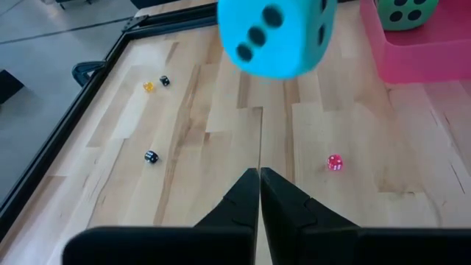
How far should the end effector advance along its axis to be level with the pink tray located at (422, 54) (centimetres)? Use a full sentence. The forward distance from the fingertips along the gripper's axis to the pink tray located at (422, 54) is 21.3cm.
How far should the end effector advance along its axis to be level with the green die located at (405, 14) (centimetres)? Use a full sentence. The forward distance from the fingertips along the gripper's axis to the green die located at (405, 14) is 32.5cm.
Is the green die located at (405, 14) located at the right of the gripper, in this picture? Yes
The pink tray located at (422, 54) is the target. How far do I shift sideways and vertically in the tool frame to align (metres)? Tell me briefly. You'd move 0.219m right and 0.049m up.
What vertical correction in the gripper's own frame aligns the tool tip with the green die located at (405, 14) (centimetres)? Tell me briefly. Go 10.8cm up.
